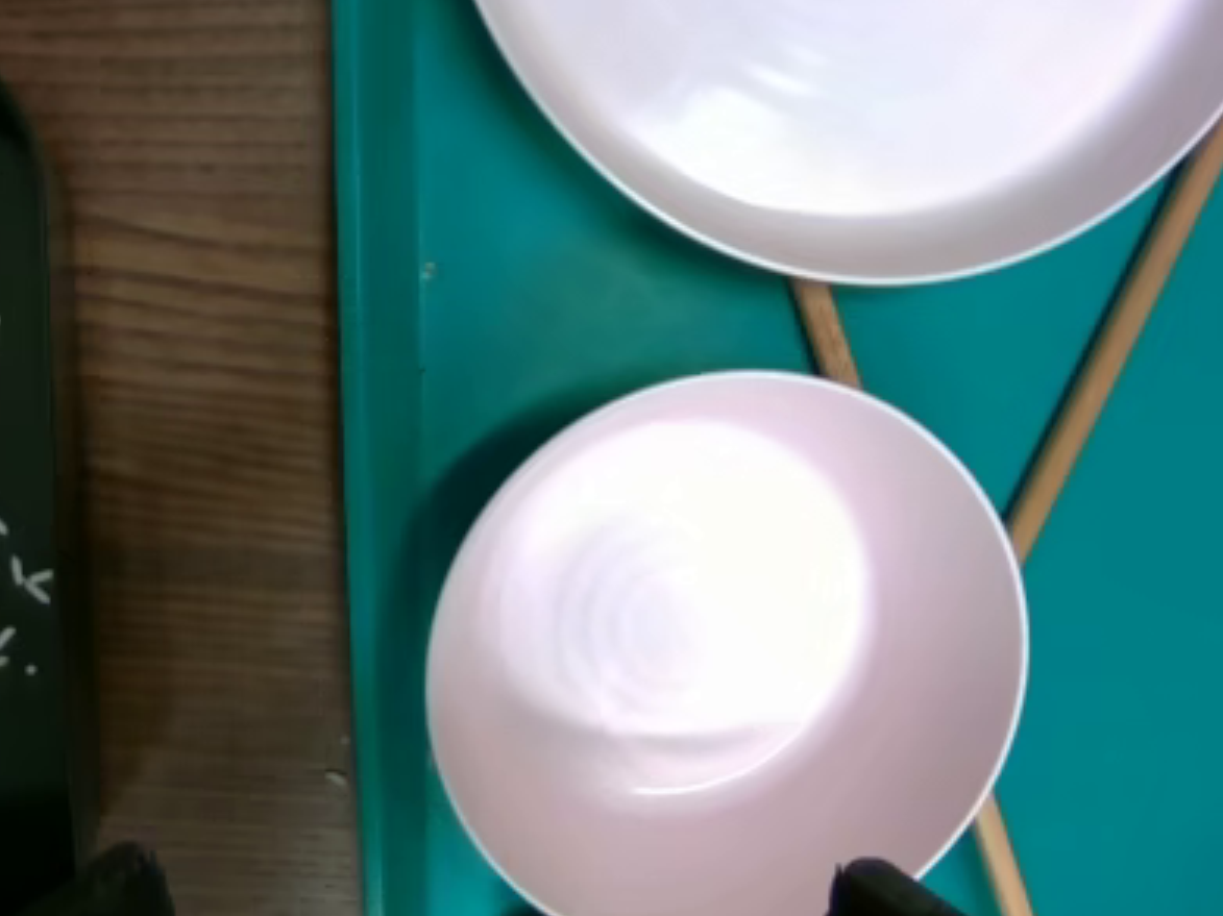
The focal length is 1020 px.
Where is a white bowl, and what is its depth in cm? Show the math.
Position in the image: (727, 679)
Opposite edges: (465, 820), (986, 504)
Apparent size = sqrt((986 - 465)**2 + (820 - 504)**2) = 609 px
Actual size ~ 12.5 cm
Depth = focal length * actual size / apparent size = 1020 * 12.5 / 609 = 20.9 cm
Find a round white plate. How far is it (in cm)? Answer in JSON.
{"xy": [880, 129], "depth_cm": 22.2}
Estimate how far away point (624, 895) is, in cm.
21.4
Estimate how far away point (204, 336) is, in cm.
22.2
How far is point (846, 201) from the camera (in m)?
0.223
